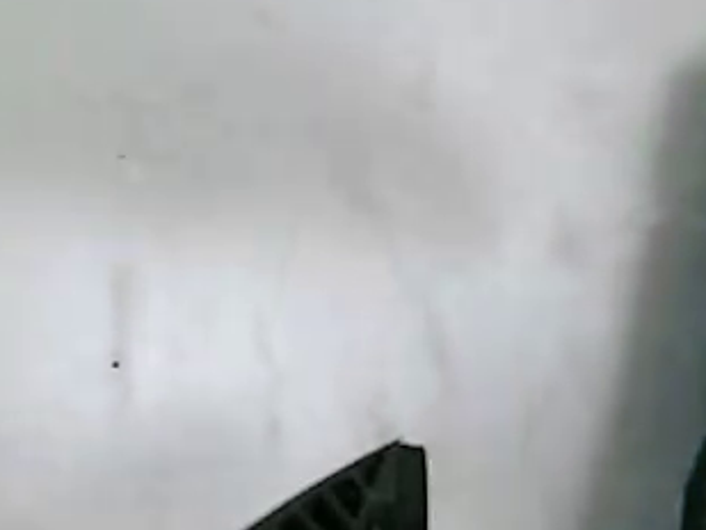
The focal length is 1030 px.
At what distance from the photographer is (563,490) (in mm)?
176

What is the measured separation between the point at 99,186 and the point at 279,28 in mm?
37

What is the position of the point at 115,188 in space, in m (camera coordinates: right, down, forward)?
(-0.035, -0.011, 0.162)

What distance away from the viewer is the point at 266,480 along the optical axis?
0.590 feet

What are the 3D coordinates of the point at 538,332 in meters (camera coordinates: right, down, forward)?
(0.030, 0.011, 0.165)

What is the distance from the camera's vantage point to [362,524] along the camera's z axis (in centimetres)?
11.3

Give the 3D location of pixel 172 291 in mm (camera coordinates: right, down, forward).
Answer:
(-28, 4, 168)

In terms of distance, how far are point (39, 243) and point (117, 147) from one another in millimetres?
21

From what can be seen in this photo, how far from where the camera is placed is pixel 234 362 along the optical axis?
171 millimetres

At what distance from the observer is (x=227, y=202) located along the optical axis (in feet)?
0.53

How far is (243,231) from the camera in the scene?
163mm

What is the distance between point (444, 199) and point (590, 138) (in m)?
0.02

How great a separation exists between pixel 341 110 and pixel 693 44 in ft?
0.17

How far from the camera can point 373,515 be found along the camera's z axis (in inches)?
4.56

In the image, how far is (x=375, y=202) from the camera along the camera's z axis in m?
0.16

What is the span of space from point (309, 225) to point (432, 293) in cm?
2.2

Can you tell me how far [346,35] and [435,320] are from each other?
46 millimetres

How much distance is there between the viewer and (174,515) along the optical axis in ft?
0.60
